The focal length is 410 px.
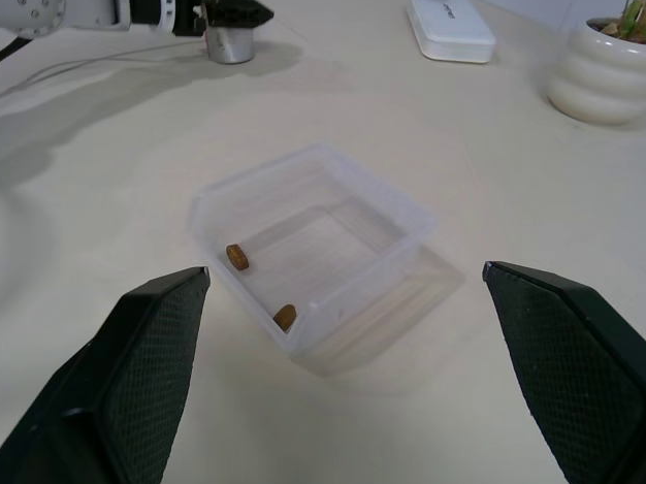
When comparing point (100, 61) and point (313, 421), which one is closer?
point (313, 421)

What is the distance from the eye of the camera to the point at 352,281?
24.1 cm

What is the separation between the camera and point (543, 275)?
8.5cm

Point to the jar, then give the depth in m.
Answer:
[232, 44], 0.436 m

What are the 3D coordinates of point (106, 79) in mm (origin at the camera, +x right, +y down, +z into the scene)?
(-221, -166, 408)

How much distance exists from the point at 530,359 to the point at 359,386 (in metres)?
0.133

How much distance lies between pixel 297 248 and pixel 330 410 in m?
0.110

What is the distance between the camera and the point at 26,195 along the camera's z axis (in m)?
0.284

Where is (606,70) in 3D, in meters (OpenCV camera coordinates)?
(0.281, -0.170, 0.401)

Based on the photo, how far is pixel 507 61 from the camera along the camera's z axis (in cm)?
52.9

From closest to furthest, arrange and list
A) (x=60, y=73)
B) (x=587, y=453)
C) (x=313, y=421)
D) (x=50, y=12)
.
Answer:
1. (x=587, y=453)
2. (x=313, y=421)
3. (x=50, y=12)
4. (x=60, y=73)

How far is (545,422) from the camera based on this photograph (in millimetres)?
76

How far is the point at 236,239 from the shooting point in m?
0.270

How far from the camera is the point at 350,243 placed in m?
0.276

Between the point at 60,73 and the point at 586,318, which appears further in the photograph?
the point at 60,73

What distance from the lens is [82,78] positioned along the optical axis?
15.96 inches

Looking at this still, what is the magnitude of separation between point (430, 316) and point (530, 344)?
0.158 m
